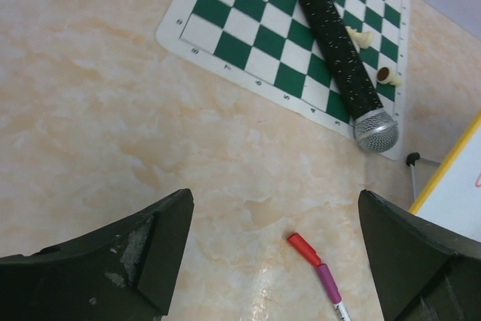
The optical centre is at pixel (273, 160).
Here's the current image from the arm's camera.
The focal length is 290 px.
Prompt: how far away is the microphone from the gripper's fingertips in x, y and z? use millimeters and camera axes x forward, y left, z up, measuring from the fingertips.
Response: (181, -118, 61)

